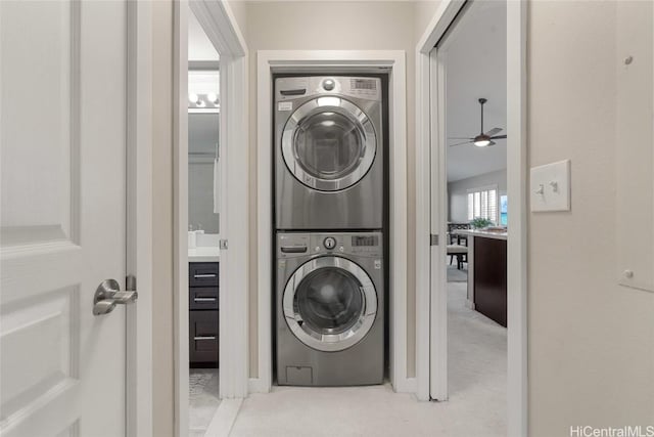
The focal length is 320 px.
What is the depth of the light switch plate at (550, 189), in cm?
81.1
